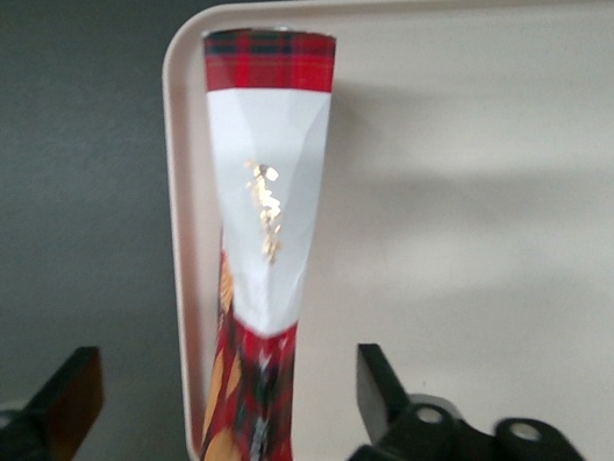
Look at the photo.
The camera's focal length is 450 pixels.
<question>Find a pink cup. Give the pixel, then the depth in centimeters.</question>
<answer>I don't see any pink cup in this image.</answer>
